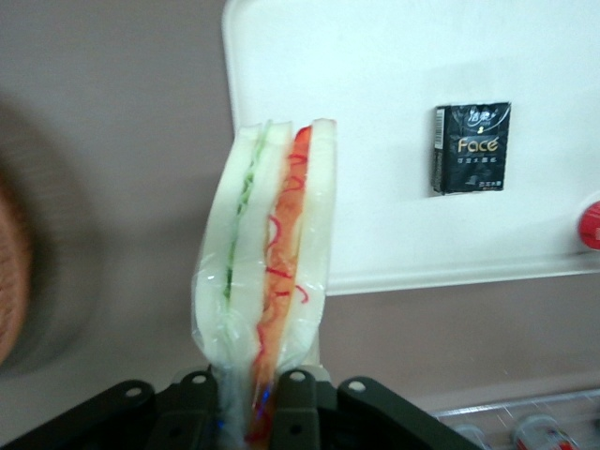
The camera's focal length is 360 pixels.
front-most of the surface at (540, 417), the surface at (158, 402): The surface at (158, 402).
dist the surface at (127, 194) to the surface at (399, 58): 26 cm.
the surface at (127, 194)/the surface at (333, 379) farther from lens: The surface at (333, 379).
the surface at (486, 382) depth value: 39 cm.
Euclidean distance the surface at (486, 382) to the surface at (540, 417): 8 cm.
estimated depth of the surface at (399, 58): 30 cm.
